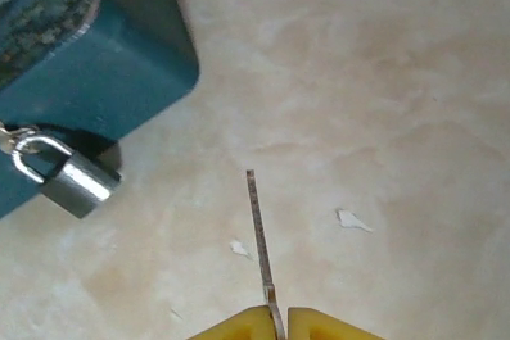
Guess the length of the padlock. Use millimetres. Roughly is fine. Don't use digits.

fifty millimetres

Depth to the padlock, please. Use millimetres. Roughly is fine. Don't use digits.

two hundred fifty-one millimetres

